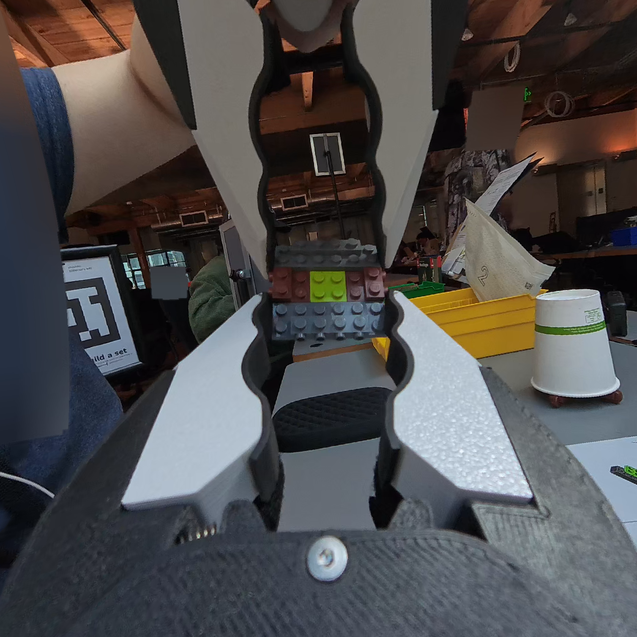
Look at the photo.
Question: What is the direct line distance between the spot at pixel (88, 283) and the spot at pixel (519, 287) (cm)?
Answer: 89.8

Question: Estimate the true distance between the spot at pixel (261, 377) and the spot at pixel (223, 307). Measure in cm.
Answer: 103.0

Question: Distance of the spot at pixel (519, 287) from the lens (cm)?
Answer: 58.1

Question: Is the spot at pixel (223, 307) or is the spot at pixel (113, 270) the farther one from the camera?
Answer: spot at pixel (223, 307)

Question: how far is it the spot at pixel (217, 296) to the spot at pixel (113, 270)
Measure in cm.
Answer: 34.6

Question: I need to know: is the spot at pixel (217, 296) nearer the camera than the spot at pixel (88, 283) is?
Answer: no

